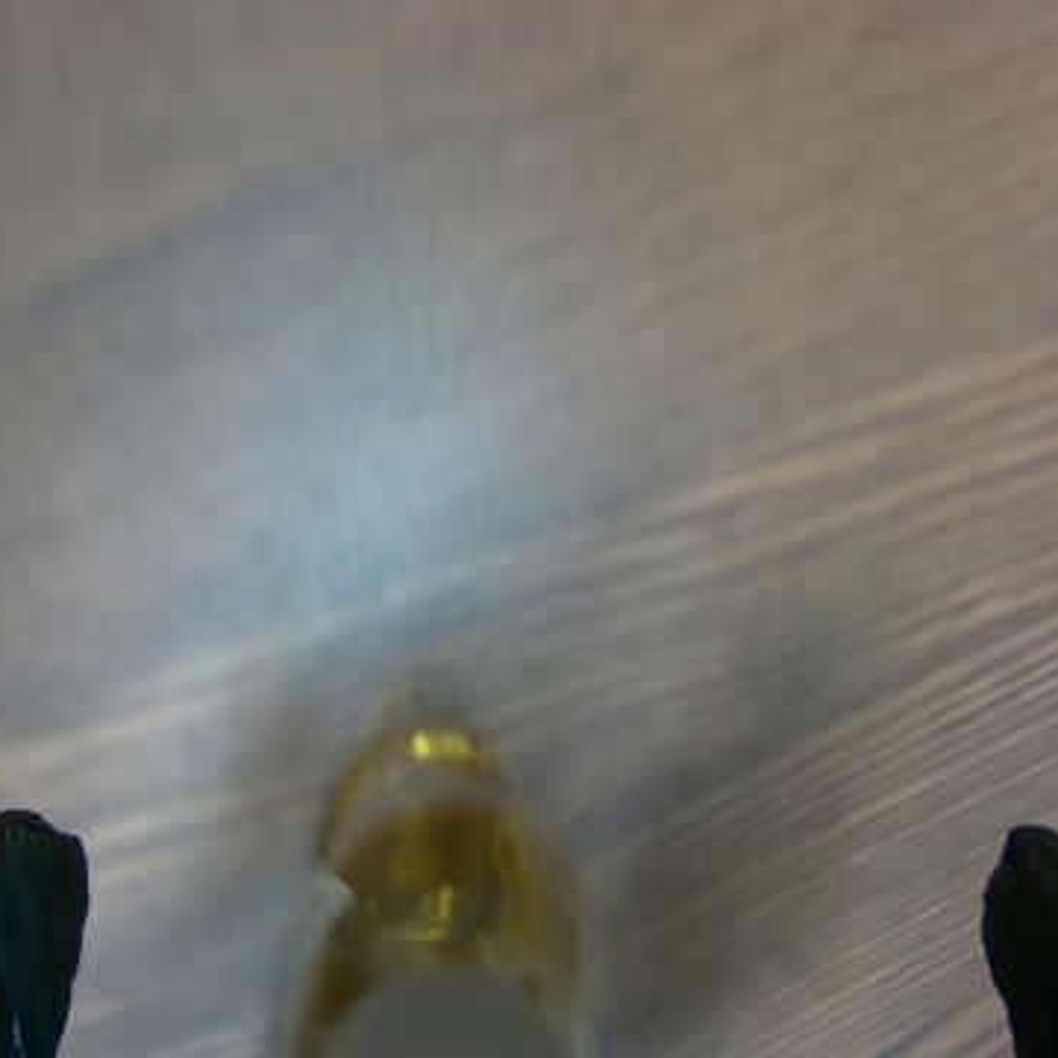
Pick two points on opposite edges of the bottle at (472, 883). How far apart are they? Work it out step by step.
Real size ≈ 6.6 cm
Edge pixels: (318, 883), (571, 883)
Apparent size = 571 − 318 = 253 px
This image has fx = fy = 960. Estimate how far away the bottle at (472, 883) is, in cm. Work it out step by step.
Depth = focal length × real size / apparent size = 960 × 6.6 / 253 = 25.0 cm
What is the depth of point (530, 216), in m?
0.271
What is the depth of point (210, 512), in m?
0.250
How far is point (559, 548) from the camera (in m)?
0.261
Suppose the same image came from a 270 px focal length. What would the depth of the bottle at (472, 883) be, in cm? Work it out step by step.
Depth = focal length × real size / apparent size = 270 × 6.6 / 253 = 7.0 cm
